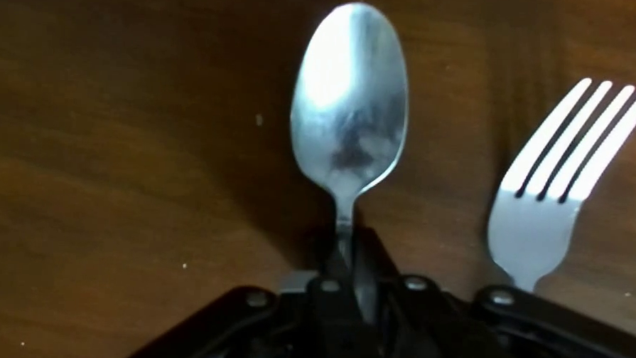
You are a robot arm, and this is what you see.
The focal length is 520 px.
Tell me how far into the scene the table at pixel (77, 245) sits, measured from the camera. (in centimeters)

17.3 cm

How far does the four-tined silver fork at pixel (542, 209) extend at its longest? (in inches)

2.6 in

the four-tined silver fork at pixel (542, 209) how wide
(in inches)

1.1 in

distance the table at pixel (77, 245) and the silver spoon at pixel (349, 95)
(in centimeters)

10.0 cm

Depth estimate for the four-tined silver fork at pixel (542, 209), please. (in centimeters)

16.7 cm

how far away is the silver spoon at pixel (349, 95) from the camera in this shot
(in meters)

0.154 m

